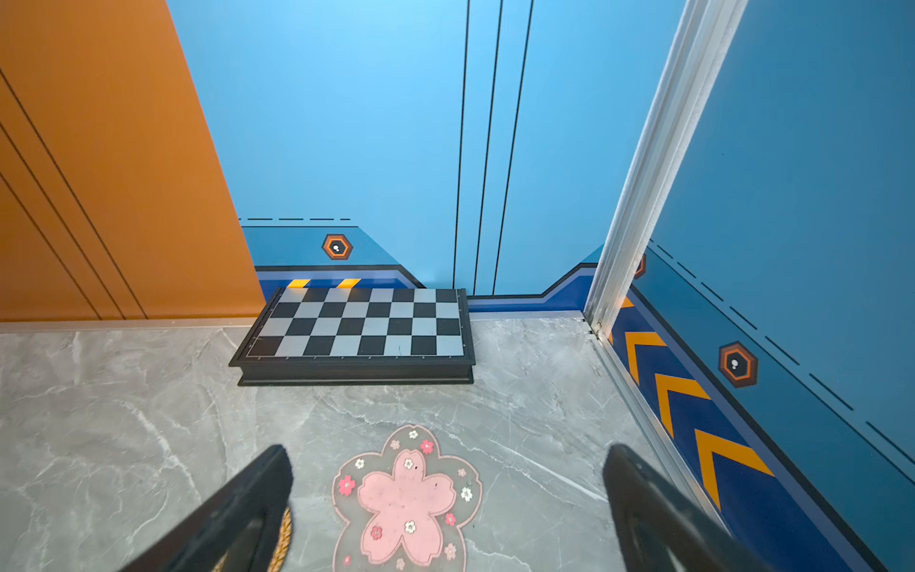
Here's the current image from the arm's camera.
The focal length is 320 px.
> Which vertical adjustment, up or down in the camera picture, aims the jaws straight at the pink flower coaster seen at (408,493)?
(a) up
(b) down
b
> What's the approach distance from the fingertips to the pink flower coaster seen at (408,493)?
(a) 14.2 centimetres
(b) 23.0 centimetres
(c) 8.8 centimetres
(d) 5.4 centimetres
a
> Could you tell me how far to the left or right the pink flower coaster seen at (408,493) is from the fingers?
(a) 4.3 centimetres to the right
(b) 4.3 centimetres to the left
b
